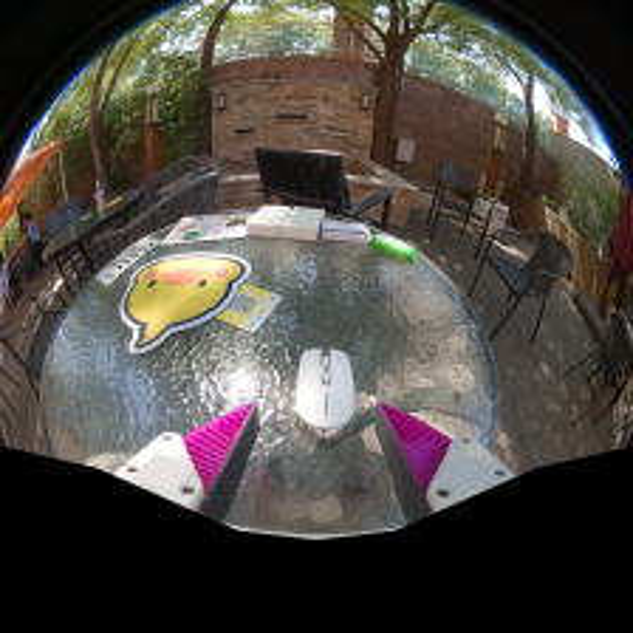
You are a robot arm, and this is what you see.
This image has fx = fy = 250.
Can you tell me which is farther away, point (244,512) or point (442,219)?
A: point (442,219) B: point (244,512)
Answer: A
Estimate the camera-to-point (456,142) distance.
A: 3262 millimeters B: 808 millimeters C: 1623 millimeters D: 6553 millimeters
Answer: A
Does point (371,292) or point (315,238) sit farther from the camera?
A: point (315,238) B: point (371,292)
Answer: A
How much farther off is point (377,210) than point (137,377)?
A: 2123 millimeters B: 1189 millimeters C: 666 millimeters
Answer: A
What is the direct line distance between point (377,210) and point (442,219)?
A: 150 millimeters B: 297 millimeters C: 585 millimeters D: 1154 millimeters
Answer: D
